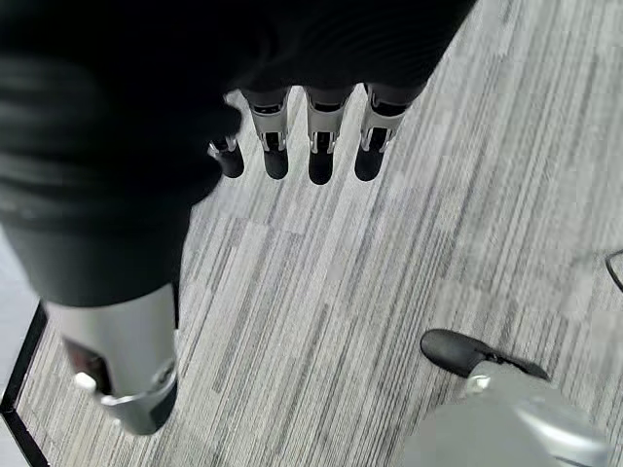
How far away from the viewer does the point at column 522, row 356 sit? Use cm.
48.0
Please report the distance between the lens and the point at column 304, row 29. Use cm.
7.1
What distance is the point at column 91, row 169 from the camera at? Use cm.
4.7
